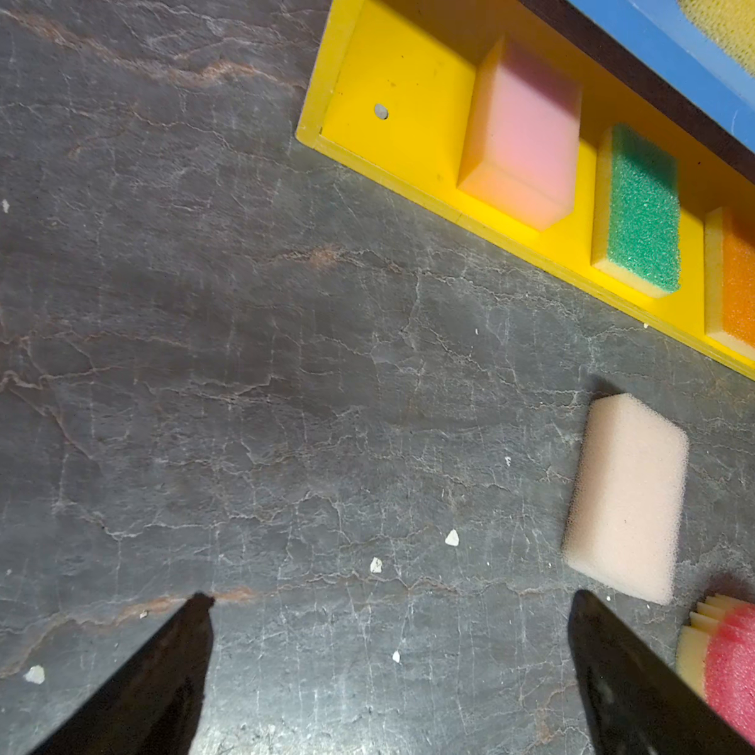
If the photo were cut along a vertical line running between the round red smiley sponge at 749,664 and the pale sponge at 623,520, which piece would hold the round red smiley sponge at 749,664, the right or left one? right
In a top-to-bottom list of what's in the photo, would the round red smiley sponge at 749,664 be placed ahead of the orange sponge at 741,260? no
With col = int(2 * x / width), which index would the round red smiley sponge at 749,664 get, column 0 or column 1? column 1
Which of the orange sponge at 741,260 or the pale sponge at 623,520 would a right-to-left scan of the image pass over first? the orange sponge
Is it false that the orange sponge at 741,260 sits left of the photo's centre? yes
